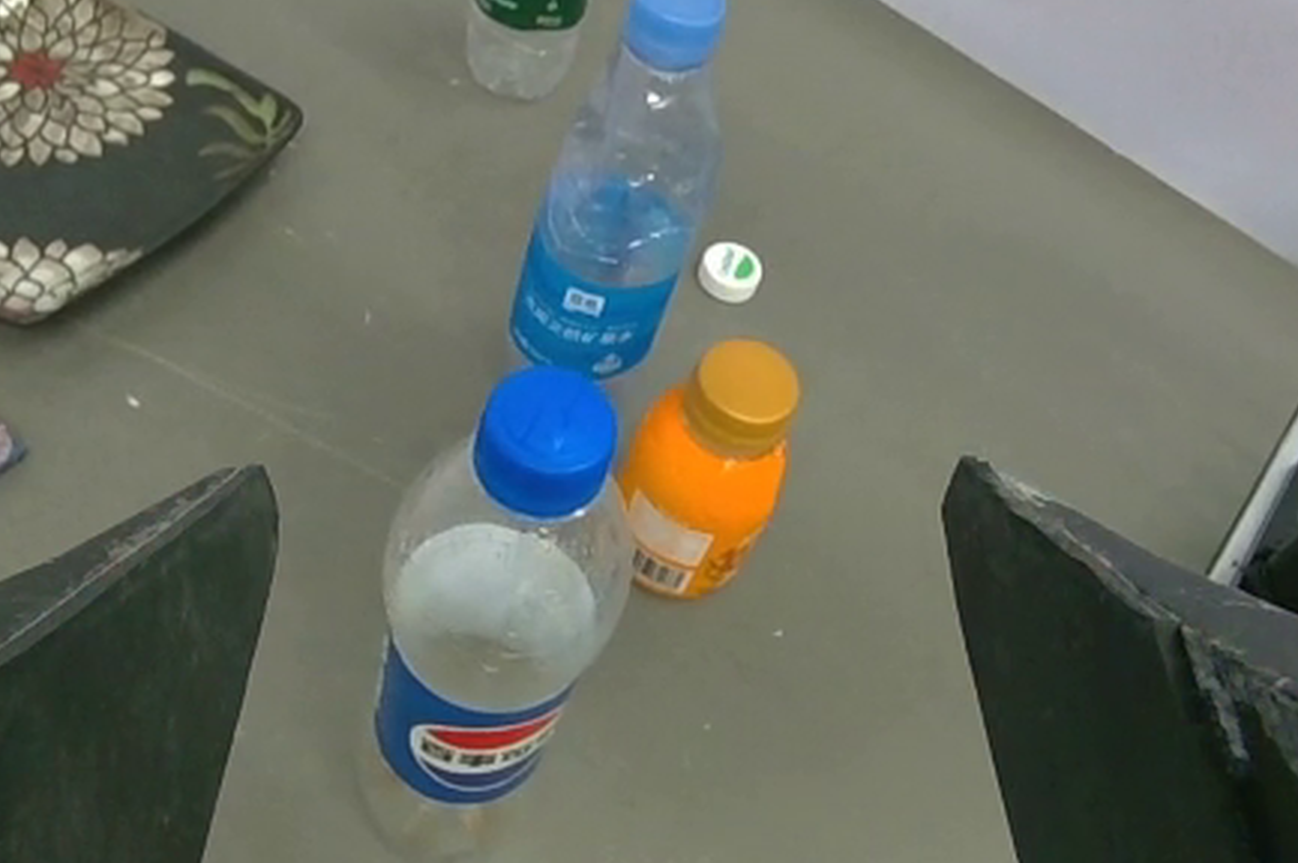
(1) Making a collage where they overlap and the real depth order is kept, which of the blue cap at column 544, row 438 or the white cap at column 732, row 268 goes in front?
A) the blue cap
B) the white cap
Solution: A
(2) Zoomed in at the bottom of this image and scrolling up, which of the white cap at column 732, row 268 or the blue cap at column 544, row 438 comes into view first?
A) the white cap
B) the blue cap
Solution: B
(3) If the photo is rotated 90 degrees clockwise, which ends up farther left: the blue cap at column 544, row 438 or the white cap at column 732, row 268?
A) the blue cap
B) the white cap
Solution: A
